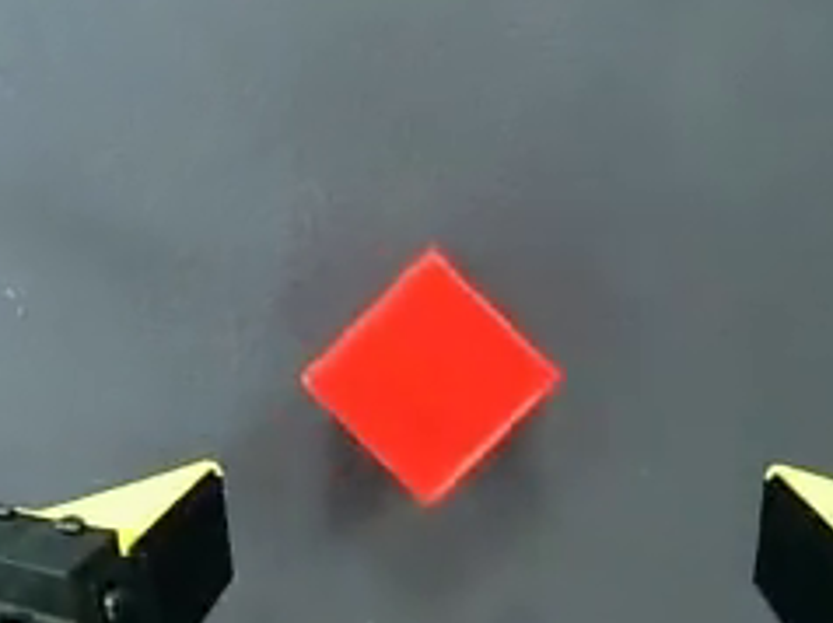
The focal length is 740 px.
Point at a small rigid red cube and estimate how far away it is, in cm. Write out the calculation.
Pixel: (428, 376)
Edges: (364, 311), (495, 442)
Size in the image = sqrt((495 - 364)^2 + (442 - 311)^2) = 185 px
Actual size ≈ 2.9 cm
Distance = focal length * actual size / size in the image = 740 * 2.9 / 185 = 11.6 cm
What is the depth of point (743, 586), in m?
0.140
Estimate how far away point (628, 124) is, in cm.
15.0
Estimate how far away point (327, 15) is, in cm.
15.0
